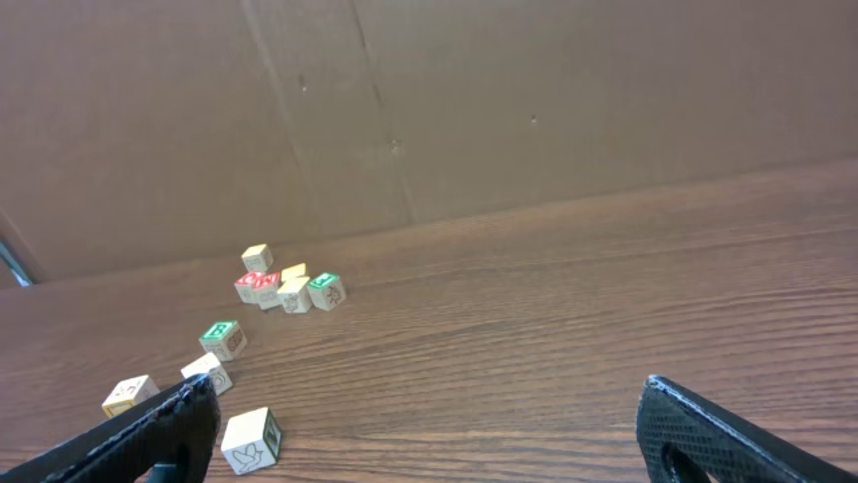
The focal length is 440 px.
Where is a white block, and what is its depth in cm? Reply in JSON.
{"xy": [251, 439], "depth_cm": 30.6}
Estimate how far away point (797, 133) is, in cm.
50.9
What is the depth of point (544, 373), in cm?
33.2
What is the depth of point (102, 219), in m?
0.762
